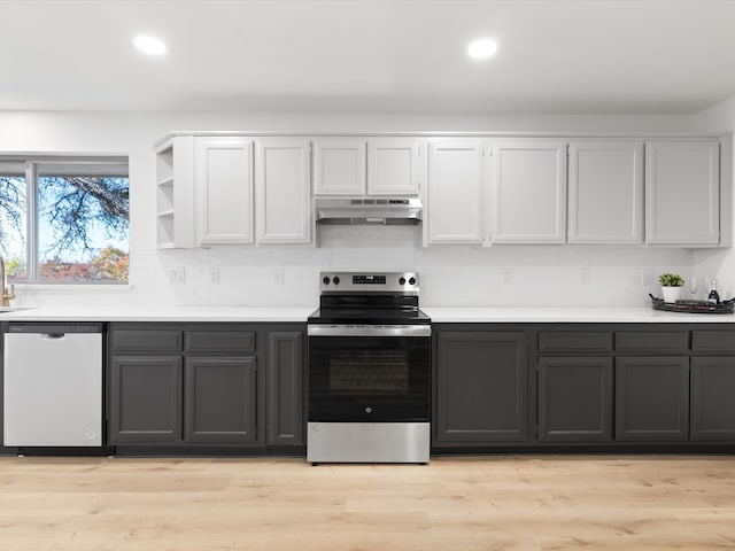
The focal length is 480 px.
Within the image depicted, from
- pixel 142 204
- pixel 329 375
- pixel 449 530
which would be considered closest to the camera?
pixel 449 530

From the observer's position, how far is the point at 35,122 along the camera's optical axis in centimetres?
374

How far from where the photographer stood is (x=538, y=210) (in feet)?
11.3

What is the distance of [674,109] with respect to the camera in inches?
144

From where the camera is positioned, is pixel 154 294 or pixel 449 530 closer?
pixel 449 530

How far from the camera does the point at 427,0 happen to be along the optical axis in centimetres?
220

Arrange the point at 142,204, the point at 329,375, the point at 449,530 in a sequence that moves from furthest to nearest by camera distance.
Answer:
the point at 142,204
the point at 329,375
the point at 449,530

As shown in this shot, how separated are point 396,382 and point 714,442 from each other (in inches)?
84.1

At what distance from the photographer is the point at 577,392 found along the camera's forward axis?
311 centimetres

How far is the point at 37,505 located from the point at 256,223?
2.07 metres

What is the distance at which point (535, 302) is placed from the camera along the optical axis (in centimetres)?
378

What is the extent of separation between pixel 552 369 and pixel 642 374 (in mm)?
586

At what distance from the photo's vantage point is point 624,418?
311 cm

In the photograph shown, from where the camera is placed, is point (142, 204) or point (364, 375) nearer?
point (364, 375)

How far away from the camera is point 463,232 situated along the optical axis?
11.3ft

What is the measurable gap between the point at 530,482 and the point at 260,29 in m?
2.91

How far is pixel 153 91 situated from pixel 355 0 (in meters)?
1.84

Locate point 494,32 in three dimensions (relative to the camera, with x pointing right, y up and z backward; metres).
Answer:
(0.66, 1.27, -2.49)

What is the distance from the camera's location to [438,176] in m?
3.45

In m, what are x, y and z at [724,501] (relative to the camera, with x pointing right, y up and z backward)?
(1.91, -1.21, -2.55)

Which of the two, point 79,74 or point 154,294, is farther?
point 154,294

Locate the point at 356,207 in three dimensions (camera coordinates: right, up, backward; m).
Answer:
(-0.08, 0.48, -3.33)

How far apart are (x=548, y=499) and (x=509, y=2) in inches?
99.1
